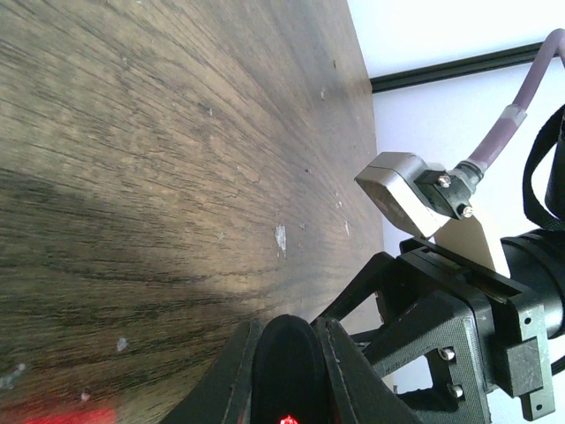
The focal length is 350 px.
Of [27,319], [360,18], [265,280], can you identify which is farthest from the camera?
[360,18]

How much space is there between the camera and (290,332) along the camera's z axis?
82 millimetres

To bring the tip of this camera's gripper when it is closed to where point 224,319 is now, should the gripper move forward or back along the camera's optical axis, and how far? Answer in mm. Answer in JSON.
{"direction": "forward", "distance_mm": 42}

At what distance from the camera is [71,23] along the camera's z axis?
84 mm

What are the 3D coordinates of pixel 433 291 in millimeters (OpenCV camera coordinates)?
(75, 39, 177)

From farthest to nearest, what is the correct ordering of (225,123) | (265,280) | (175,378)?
(265,280), (225,123), (175,378)

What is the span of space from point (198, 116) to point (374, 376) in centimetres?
10.9

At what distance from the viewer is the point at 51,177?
7.6 cm

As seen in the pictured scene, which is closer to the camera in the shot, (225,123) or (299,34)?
(225,123)

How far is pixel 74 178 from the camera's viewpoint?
0.081 m

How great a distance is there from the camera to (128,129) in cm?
9.9

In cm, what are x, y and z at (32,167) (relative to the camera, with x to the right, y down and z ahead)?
(-5.4, -1.0, 7.2)

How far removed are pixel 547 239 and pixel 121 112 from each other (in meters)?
0.220

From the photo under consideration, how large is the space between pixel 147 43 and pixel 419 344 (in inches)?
5.99

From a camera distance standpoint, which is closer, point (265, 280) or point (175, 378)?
point (175, 378)

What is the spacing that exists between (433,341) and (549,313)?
2.78 inches

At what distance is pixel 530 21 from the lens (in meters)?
0.710

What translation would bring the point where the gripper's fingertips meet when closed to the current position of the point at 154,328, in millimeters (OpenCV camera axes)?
(-39, -1, 6)

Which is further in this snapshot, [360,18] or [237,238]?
[360,18]

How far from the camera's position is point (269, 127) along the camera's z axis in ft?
0.662

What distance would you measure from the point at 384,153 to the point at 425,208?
4.0 cm

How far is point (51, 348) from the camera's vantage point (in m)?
0.073

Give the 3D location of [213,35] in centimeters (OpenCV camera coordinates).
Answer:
(-3.2, -7.7, 14.8)

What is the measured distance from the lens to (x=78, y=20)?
8.6 centimetres

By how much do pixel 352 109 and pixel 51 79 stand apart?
48.8 centimetres

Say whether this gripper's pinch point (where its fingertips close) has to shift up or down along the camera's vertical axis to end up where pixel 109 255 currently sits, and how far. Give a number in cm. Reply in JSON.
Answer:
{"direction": "up", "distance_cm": 2.4}

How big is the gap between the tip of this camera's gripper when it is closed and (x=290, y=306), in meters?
0.114
